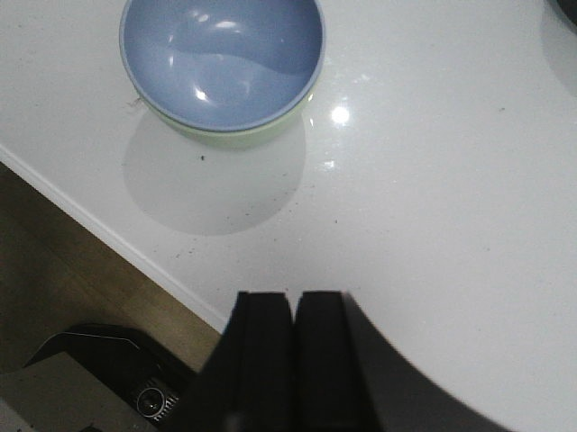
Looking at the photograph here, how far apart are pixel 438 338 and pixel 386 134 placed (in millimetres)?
159

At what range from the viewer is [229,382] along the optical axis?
0.079 meters

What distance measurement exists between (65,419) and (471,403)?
0.610m

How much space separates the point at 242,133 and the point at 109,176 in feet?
0.401

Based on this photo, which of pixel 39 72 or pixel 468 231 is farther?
pixel 39 72

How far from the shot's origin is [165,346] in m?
0.995

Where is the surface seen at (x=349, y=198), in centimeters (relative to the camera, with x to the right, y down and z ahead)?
(4.8, -0.5, 33.6)

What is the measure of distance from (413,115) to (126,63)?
221 millimetres

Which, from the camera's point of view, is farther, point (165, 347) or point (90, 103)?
point (165, 347)

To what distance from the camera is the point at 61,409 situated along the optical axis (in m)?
0.676

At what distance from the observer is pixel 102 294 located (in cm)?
103.7

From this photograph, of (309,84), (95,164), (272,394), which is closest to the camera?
(272,394)

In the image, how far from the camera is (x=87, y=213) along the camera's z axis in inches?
12.97

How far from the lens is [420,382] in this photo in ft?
0.252

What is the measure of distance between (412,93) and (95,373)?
776mm

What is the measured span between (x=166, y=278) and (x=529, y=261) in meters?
0.259

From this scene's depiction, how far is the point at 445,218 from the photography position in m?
0.331

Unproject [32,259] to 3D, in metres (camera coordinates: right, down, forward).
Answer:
(-0.602, 0.129, 1.067)

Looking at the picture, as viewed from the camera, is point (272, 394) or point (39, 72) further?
point (39, 72)

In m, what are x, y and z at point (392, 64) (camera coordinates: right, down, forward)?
(0.092, -0.121, 0.381)

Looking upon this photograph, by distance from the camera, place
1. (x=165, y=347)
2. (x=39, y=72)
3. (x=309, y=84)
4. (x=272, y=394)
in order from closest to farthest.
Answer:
(x=272, y=394)
(x=309, y=84)
(x=39, y=72)
(x=165, y=347)

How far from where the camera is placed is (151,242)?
0.322 m

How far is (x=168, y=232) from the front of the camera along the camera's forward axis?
0.325 meters
